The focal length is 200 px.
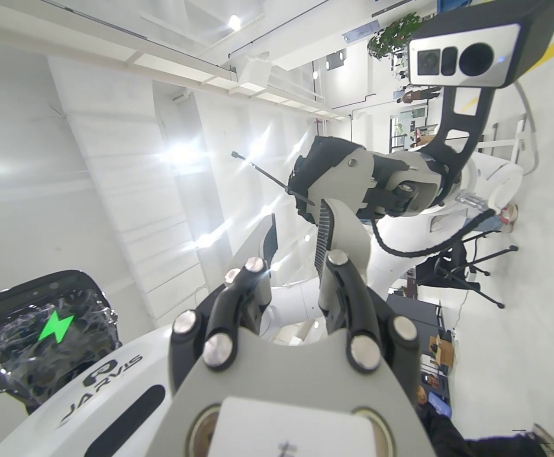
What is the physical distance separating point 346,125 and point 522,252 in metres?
6.529

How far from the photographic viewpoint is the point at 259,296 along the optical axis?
8.5cm

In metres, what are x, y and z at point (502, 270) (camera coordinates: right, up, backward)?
(2.403, -0.658, -2.220)

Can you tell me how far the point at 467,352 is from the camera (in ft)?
9.614

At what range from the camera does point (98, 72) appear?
332.3cm

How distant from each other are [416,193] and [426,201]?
0.062 feet

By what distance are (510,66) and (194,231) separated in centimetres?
529.5

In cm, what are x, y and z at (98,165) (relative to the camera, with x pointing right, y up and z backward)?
(-351.4, 86.7, -347.7)

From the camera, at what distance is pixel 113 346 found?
1.249 feet

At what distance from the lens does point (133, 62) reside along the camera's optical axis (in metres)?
3.538

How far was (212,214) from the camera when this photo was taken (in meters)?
4.946

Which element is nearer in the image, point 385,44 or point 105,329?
point 105,329

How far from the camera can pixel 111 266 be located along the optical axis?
3820mm

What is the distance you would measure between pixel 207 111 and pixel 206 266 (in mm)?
3839

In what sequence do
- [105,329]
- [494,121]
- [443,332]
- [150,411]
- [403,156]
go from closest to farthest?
[403,156] < [150,411] < [105,329] < [494,121] < [443,332]

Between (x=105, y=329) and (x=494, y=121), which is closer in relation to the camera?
(x=105, y=329)

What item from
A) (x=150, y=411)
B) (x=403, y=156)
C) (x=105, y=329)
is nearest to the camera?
(x=403, y=156)

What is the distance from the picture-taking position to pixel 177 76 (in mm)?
4059

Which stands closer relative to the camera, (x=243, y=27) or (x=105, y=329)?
(x=105, y=329)

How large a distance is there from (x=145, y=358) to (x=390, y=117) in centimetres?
762.0

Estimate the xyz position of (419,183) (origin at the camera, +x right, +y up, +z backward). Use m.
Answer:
(0.105, 0.025, -0.160)

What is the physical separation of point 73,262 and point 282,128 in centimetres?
588.5

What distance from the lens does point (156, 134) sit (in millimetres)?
4038
